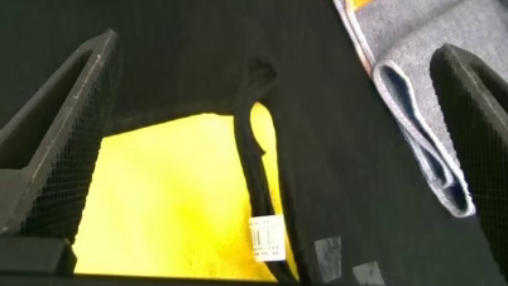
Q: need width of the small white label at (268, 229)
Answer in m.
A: 0.018 m
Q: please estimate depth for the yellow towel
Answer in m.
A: 0.226 m
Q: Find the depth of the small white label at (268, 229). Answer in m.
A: 0.225 m
